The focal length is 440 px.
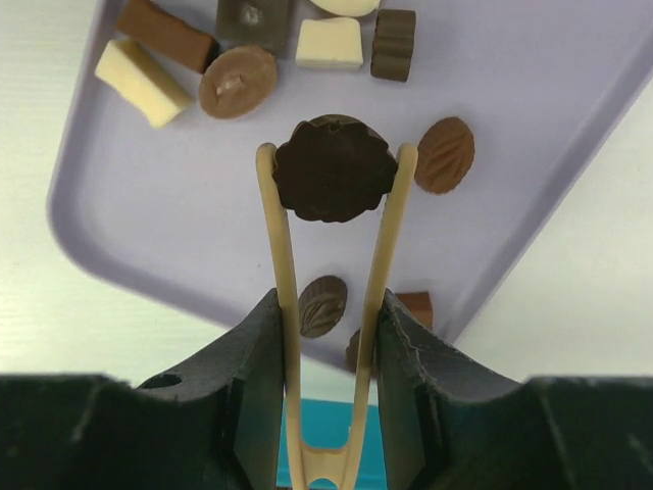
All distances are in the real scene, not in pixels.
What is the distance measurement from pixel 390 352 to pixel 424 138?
0.140 m

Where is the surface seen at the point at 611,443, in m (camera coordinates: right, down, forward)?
(0.020, 0.014, 0.031)

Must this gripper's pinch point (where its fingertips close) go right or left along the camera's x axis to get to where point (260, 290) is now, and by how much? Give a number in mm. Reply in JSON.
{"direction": "left", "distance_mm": 37}

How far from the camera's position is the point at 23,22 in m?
0.188

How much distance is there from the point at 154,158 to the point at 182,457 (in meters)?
0.187

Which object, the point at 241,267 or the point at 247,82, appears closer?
the point at 247,82

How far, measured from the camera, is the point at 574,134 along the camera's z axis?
0.209 m

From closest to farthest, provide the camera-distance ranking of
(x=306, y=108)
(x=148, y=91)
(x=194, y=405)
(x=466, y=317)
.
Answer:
(x=194, y=405)
(x=148, y=91)
(x=306, y=108)
(x=466, y=317)

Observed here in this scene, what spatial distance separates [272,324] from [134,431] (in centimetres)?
7.3

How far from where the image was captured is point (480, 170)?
216mm

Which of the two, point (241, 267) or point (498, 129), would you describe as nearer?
point (498, 129)

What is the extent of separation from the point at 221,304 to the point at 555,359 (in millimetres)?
203

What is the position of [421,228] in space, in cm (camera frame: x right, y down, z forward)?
(5.0, -0.9, 22.8)

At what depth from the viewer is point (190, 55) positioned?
0.572 feet

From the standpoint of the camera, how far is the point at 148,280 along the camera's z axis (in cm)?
23.5

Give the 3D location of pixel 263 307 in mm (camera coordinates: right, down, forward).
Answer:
(-17, 17, 121)

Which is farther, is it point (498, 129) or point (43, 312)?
point (43, 312)

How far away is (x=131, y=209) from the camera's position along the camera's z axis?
0.724 feet

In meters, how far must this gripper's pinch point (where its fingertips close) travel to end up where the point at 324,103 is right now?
0.097

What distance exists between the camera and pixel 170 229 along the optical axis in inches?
8.87

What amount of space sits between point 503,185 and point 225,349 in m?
0.175

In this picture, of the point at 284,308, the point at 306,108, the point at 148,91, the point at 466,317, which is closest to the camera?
the point at 284,308

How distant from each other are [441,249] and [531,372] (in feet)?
0.356

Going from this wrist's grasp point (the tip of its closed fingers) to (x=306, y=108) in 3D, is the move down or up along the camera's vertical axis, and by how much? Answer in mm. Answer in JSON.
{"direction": "up", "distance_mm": 80}

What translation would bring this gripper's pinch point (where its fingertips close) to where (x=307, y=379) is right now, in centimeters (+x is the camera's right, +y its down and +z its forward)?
(-1.3, 6.5, 11.9)

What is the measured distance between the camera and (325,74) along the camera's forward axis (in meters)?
0.196

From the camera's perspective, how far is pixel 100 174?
0.698 feet
